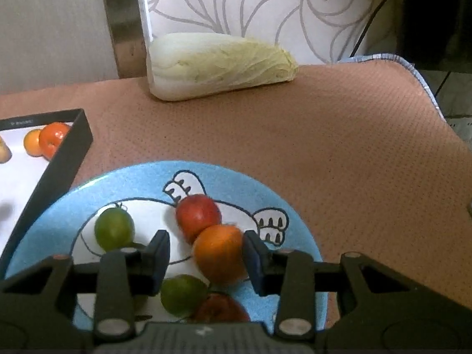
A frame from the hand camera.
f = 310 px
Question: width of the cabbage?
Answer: roughly 2.9 inches

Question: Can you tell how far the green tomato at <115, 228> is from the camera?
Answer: roughly 8.1 inches

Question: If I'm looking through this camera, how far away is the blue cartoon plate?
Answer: roughly 9.6 inches

